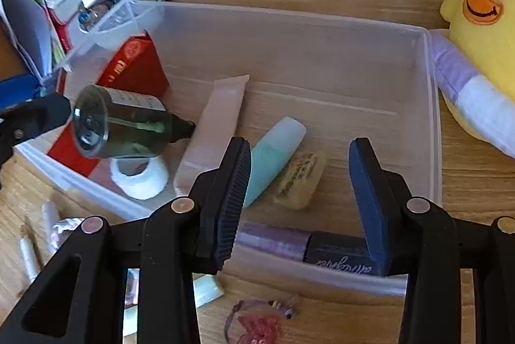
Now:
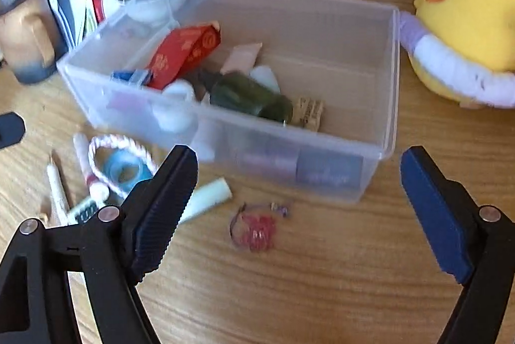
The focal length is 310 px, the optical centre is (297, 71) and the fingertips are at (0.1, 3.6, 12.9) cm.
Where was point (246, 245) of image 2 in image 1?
out of view
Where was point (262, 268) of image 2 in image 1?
out of view
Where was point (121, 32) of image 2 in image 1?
[93, 61]
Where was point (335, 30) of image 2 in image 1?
[346, 59]
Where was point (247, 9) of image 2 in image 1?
[230, 35]
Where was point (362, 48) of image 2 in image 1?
[381, 79]
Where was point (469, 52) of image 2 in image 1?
out of view
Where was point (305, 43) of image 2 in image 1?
[306, 73]
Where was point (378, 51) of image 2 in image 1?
[403, 81]
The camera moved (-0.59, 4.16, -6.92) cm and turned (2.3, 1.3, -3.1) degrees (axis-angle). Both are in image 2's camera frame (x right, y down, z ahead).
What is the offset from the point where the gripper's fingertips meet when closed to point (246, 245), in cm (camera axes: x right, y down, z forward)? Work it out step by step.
Match in image 1: out of view, so can't triangulate
Depth by eye ≈ 18.0 cm
Right of the camera ≈ -3.4 cm
Down from the camera ≈ 11.5 cm
From the fingertips = (right, down, depth) − fingertips = (-3.4, 11.5, 18.0) − (0.1, 3.6, 12.9) = (-3.5, 7.9, 5.1) cm
Between the fingers? no
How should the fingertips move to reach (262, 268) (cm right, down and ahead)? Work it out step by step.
Match in image 1: out of view, so can't triangulate
Depth by eye ≈ 16.8 cm
Right of the camera ≈ -2.2 cm
Down from the camera ≈ 12.5 cm
From the fingertips = (right, down, depth) − fingertips = (-2.2, 12.5, 16.8) − (0.1, 3.6, 12.9) = (-2.3, 8.9, 3.9) cm
Between the fingers? no
